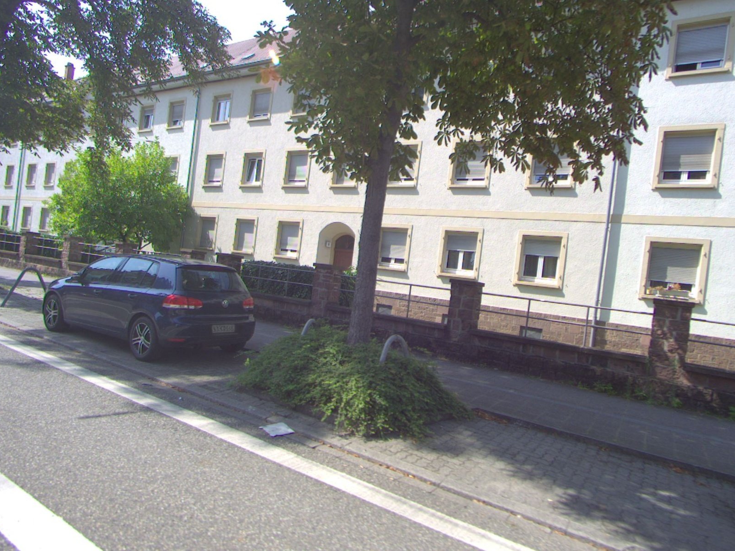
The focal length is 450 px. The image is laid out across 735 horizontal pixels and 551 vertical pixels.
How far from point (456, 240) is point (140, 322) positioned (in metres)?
11.3

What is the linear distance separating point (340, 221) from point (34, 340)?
1222 cm

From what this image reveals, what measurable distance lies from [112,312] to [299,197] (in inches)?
525

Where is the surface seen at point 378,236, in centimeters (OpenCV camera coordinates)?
(15, -46, 565)

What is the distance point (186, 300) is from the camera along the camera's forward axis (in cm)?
634

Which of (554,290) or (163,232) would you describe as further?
(163,232)

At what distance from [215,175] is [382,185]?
1953 centimetres

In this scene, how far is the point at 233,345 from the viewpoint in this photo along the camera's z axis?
25.3ft

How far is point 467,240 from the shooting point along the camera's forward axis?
50.9 ft

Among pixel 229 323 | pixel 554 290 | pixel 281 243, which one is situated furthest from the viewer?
pixel 281 243

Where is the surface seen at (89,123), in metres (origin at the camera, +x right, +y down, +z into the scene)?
(-8.17, -4.32, 14.04)

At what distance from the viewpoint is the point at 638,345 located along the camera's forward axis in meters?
12.3

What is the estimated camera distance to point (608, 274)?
1285cm

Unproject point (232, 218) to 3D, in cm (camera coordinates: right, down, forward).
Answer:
(-637, -258, 2205)

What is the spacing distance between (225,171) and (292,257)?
6.23 meters

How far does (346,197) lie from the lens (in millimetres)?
18370

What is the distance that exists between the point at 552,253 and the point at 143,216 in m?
17.4

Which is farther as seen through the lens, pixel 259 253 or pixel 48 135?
pixel 259 253

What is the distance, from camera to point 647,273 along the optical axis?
12338 millimetres

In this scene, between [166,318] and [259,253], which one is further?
[259,253]

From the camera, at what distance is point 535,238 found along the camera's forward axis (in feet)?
46.8

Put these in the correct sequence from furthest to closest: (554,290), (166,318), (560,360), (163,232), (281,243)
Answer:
(163,232)
(281,243)
(554,290)
(560,360)
(166,318)

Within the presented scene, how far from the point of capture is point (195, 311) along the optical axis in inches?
259
